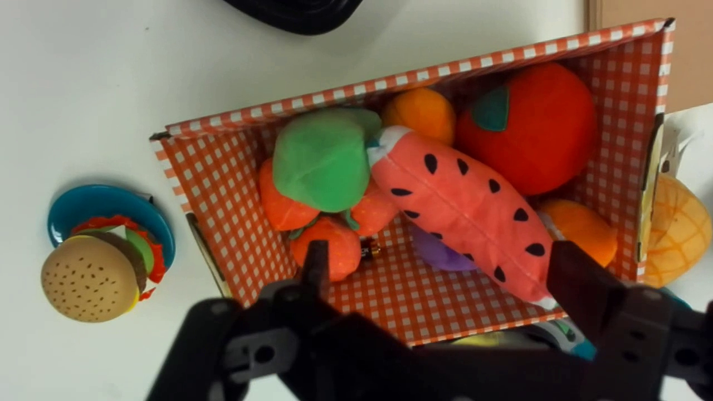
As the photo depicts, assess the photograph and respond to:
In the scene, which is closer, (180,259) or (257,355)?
(257,355)

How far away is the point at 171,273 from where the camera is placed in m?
0.364

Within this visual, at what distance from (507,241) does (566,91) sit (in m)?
0.092

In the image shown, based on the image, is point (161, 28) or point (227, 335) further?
point (161, 28)

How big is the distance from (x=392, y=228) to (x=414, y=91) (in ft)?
0.417

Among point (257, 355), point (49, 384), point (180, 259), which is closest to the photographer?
point (257, 355)

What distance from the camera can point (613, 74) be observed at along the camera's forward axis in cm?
23.5

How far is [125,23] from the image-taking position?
27.6 cm

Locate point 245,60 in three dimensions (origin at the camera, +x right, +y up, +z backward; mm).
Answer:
(-79, 101, -289)

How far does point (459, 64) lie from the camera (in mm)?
196

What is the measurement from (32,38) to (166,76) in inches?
3.46

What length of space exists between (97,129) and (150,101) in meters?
0.048

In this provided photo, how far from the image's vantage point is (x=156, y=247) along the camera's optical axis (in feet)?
1.078

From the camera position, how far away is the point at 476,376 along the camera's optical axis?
0.087 metres

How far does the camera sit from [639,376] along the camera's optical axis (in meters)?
0.078

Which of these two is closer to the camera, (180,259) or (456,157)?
(456,157)

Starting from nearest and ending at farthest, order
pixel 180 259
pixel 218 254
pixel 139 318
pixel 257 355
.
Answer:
1. pixel 257 355
2. pixel 218 254
3. pixel 180 259
4. pixel 139 318

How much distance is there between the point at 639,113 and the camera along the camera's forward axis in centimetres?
22.5

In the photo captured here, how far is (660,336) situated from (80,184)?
374 mm

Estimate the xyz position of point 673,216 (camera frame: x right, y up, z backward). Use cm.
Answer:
(21.7, -1.0, -28.0)

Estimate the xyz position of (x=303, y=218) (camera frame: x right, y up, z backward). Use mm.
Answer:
(-37, -10, -283)

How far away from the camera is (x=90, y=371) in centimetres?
41.5

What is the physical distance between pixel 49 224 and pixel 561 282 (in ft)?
1.203
